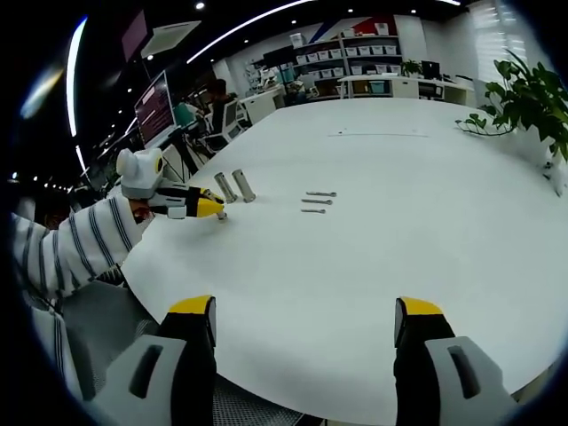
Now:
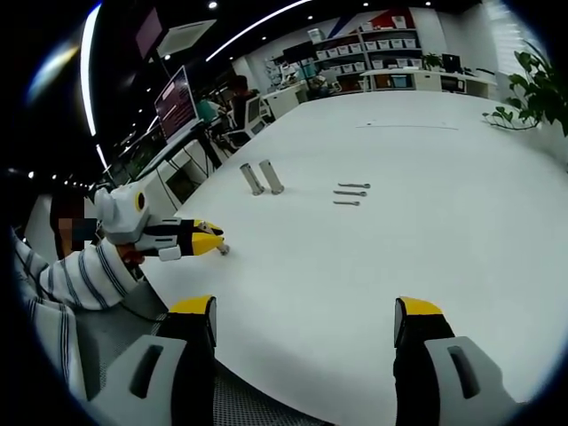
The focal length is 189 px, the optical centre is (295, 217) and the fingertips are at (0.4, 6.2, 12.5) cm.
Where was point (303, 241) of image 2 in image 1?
[273, 248]
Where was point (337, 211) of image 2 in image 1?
[304, 218]
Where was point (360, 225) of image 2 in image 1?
[326, 232]
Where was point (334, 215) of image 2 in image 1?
[301, 222]
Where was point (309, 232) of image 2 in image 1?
[278, 239]
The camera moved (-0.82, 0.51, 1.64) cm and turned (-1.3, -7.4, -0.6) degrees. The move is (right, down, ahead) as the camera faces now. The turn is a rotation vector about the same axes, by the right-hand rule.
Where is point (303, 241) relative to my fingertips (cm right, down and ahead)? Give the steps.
Match in image 1: (273, 248)
Lens distortion: small
With the camera's turn undone = (273, 248) rotated by (1.3, 7.4, 0.6) degrees = (297, 243)
Disparity in x = 297 − 303 = -6 px, too small to triangulate
Depth by eye ≈ 24.1 cm
Right of the camera = (x − centre x) × depth / focal length = (303 − 295) × 24.1 / 189 = 1.0 cm
Down from the camera = (y − centre y) × depth / focal length = (241 − 217) × 24.1 / 189 = 3.1 cm
From the fingertips = (right, down, depth) − fingertips = (1.0, 3.1, 24.1) − (0.4, 6.2, 12.5) = (0.6, -3.1, 11.6) cm
Between the fingers? no
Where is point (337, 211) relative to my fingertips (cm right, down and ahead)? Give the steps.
Match in image 1: (304, 218)
Lens distortion: small
With the camera's turn undone = (304, 218) rotated by (1.3, 7.4, 0.6) degrees = (329, 214)
Disparity in x = 329 − 337 = -8 px, too small to triangulate
Depth by eye ≈ 25.9 cm
Right of the camera = (x − centre x) × depth / focal length = (337 − 295) × 25.9 / 189 = 5.8 cm
Down from the camera = (y − centre y) × depth / focal length = (211 − 217) × 25.9 / 189 = -0.8 cm
From the fingertips = (right, down, depth) − fingertips = (5.8, -0.8, 25.9) − (0.4, 6.2, 12.5) = (5.4, -7.0, 13.4) cm
Between the fingers? no
